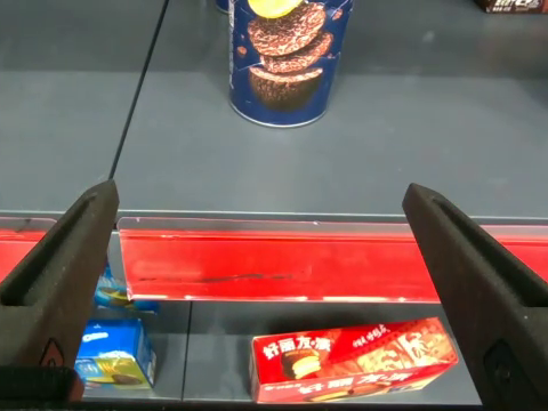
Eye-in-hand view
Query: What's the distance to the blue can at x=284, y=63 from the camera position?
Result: 20.2 centimetres, roughly.
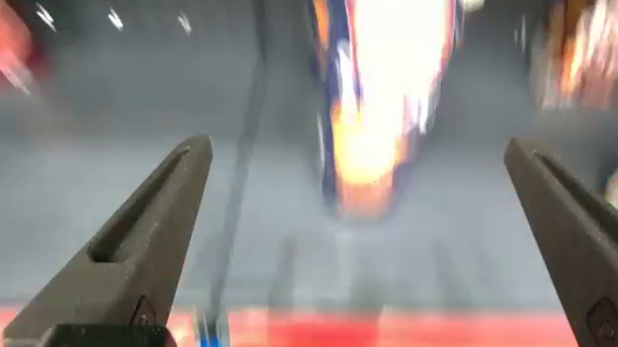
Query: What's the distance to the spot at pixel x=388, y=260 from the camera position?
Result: 26.9 centimetres, roughly.
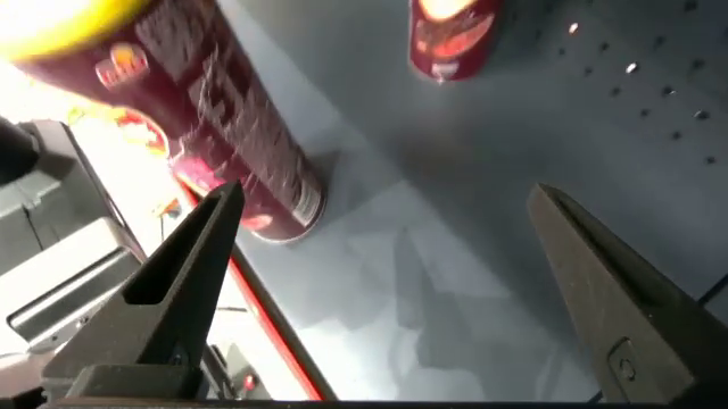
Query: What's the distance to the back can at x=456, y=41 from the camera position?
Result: 27.8 centimetres, roughly.
